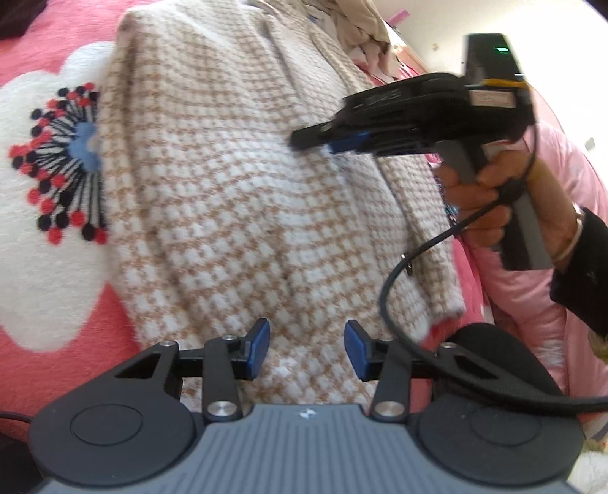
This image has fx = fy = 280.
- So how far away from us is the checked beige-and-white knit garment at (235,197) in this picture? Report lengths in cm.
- ~17.4 centimeters
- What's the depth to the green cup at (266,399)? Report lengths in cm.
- can't see any green cup
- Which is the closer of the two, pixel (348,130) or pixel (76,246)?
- pixel (76,246)
